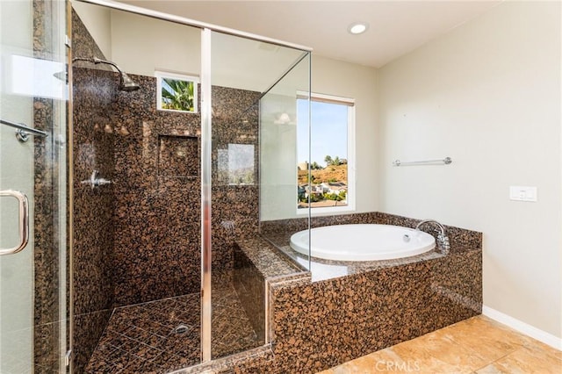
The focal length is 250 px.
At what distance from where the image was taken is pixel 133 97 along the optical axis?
2.25m

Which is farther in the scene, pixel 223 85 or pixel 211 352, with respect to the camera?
pixel 223 85

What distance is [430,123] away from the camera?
265cm

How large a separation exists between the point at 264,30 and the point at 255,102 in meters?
0.69

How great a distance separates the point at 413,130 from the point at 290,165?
1.63 meters

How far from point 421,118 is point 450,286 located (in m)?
1.75

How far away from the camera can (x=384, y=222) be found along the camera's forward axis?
10.6 ft

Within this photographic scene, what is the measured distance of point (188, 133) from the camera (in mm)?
2439

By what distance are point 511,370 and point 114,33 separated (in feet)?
12.7

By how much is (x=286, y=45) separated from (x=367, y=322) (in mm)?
1923

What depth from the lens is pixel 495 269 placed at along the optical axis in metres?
2.09

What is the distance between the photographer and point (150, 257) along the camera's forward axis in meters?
2.34

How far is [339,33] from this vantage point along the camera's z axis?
252cm

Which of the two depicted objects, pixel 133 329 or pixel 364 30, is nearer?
pixel 133 329

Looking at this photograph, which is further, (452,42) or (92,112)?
(452,42)

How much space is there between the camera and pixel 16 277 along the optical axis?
0.99 meters

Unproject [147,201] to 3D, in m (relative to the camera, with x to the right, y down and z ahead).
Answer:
(-1.24, 0.14, 2.32)

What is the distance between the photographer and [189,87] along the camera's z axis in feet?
8.19

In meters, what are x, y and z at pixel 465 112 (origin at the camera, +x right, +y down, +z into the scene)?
(1.73, -0.69, 2.33)

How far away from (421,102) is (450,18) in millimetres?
774

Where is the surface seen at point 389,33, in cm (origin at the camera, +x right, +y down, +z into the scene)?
(109, -154, 251)

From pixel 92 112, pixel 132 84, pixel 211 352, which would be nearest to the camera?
pixel 211 352

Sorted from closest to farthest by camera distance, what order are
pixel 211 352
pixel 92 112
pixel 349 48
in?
pixel 211 352
pixel 92 112
pixel 349 48
